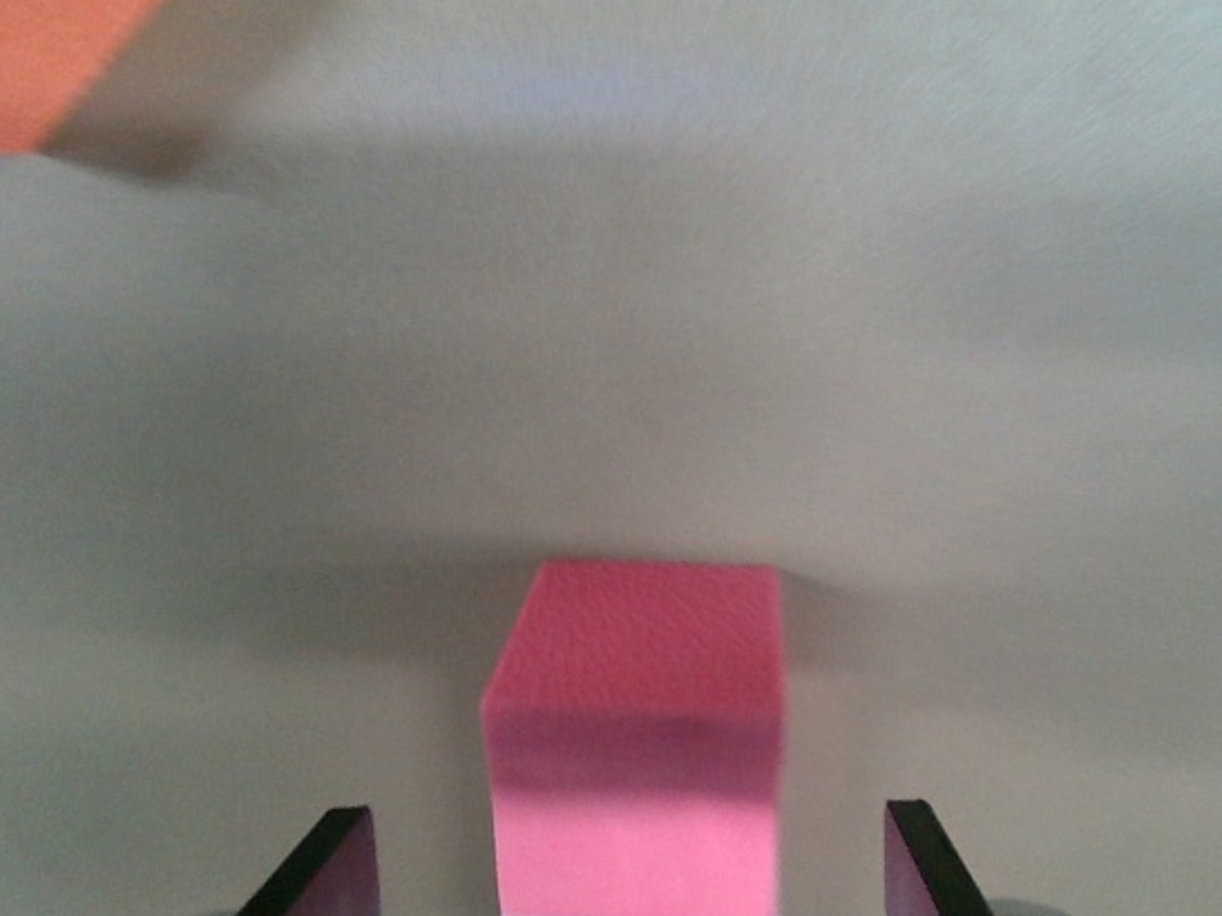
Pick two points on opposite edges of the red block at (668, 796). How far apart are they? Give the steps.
Physical span ≈ 5.3 cm
Endpoints: (492, 796), (778, 796)
Span in the image = 778 - 492 = 286 px
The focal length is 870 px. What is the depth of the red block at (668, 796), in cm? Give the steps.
Distance = focal length · physical span / span in the image = 870 · 5.3 / 286 = 16.1 cm
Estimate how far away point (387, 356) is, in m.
0.202
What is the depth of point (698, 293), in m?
0.193
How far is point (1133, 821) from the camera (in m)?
0.252
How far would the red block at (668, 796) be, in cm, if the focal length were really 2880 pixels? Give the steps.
Distance = focal length · physical span / span in the image = 2880 · 5.3 / 286 = 53.4 cm
